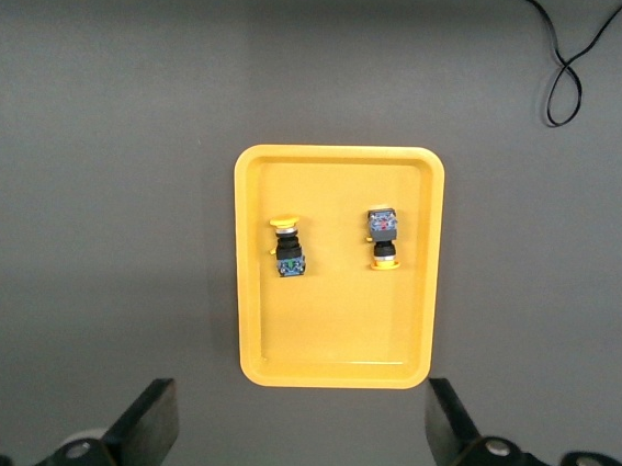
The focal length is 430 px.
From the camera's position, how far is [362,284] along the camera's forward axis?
59.0cm

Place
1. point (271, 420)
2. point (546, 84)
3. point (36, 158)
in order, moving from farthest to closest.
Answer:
1. point (271, 420)
2. point (36, 158)
3. point (546, 84)

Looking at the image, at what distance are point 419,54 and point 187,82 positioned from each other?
298mm

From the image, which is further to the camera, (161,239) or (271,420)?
(271,420)

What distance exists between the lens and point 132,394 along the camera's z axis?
2.104 feet

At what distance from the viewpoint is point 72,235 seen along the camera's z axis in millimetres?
599

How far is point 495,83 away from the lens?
53.4cm

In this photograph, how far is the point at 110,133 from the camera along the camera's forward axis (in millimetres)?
570

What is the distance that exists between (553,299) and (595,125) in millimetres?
239

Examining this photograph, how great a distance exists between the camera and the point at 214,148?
56.7 cm

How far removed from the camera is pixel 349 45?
0.53 meters

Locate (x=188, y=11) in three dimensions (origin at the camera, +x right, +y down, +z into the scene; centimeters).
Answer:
(-15.3, -27.6, 53.6)

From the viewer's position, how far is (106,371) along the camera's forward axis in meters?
0.64

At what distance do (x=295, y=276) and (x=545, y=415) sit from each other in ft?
1.41

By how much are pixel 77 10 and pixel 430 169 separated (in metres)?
0.49

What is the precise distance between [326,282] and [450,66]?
324mm

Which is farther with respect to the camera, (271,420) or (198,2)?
(271,420)

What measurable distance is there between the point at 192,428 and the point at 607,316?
0.63 m

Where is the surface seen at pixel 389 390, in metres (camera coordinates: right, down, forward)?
(0.117, 0.235, 0.620)

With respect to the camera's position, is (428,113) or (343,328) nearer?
(428,113)

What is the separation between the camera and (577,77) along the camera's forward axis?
0.53 m

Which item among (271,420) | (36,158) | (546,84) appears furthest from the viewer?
(271,420)

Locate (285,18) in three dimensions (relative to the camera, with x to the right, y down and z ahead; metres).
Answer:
(-0.031, -0.267, 0.532)
